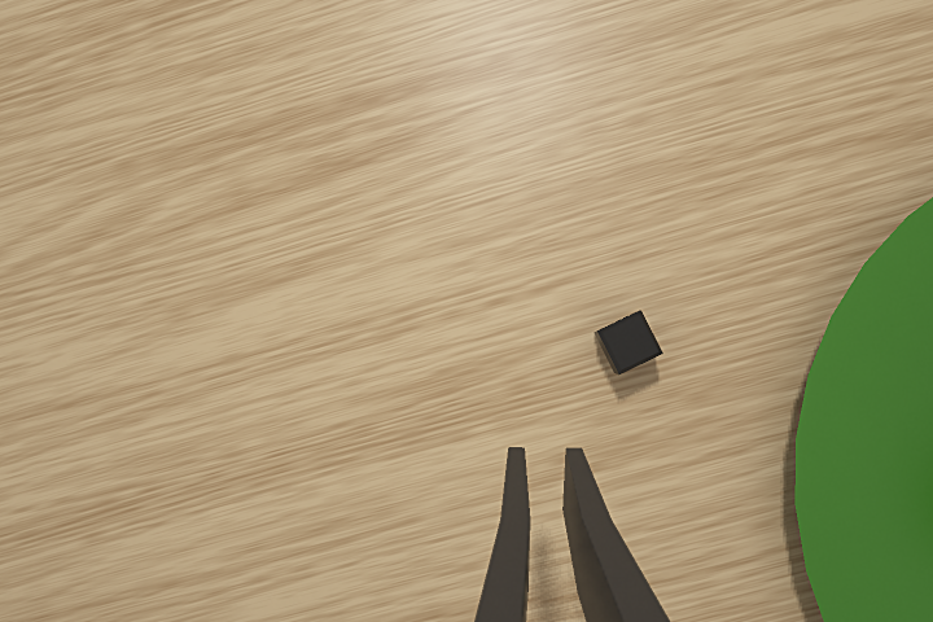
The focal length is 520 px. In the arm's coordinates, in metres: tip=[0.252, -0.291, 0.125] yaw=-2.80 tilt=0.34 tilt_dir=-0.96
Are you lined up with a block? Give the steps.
Block: pixel (629, 342)
Going straight down, the gripper lands at: (545, 442)
Offset right in the picture: about 0.030 m
Offset up in the picture: about 0.038 m
Picture right, in the arm's axes = (cos(yaw), sin(yaw)) = (cos(-2.80), sin(-2.80)) = (-0.942, -0.335)
Picture up, in the arm's axes = (-sin(yaw), cos(yaw)) = (0.335, -0.942)
Move = offset right * picture right + offset up * picture up = 0.030 * (-0.942, -0.335) + 0.038 * (0.335, -0.942) = (-0.016, -0.046) m
Goal = tip + move = (0.252, -0.291) + (-0.016, -0.046) = (0.236, -0.337) m
Length of the move = sqrt((-0.016)^2 + (-0.046)^2) = 0.049 m
Lined up (within 0.02 m)? 0.049 >= 0.02, so no
